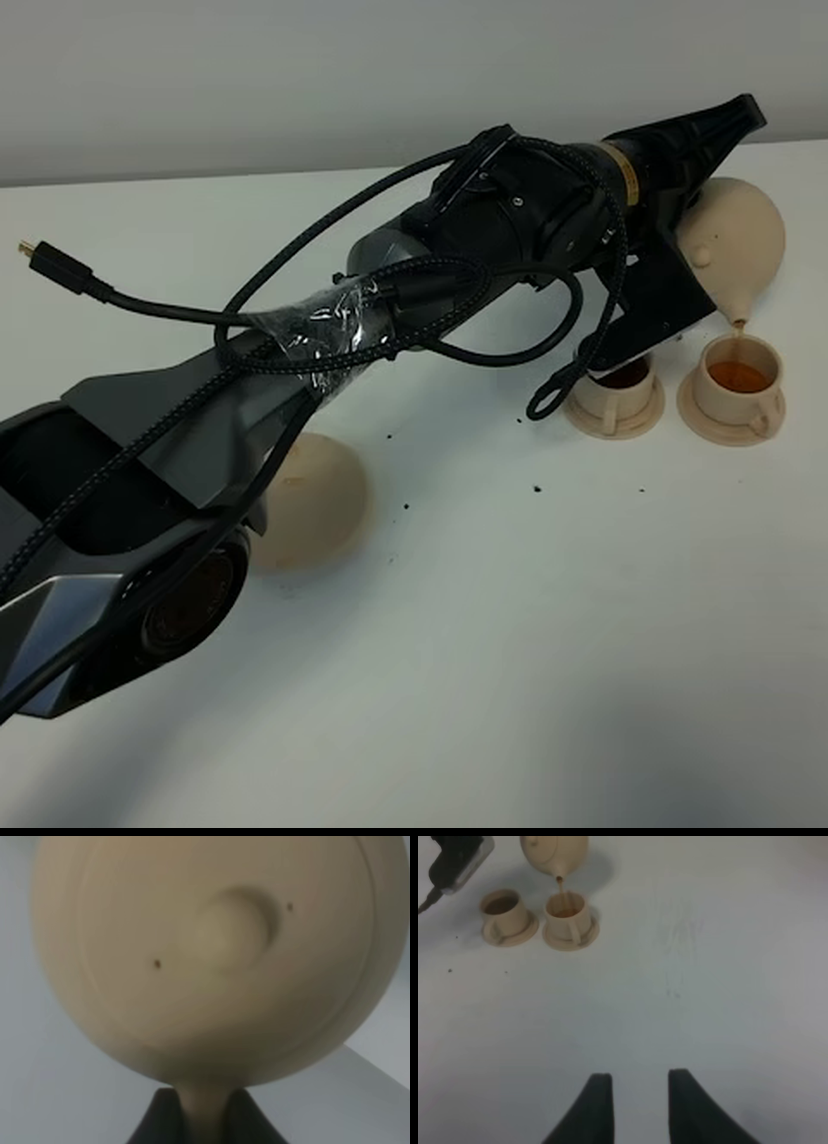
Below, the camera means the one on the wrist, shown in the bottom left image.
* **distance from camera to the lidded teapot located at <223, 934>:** 9.4 centimetres
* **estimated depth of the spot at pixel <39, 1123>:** 36.4 centimetres
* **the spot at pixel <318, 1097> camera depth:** 37.1 centimetres
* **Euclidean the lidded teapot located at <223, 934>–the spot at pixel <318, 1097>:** 30.4 centimetres
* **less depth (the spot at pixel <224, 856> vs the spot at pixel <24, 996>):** the spot at pixel <224, 856>
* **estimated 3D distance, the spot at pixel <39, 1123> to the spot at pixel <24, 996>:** 9.6 centimetres
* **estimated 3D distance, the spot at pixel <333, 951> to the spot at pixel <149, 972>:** 3.9 centimetres
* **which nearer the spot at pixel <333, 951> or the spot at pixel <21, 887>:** the spot at pixel <333, 951>
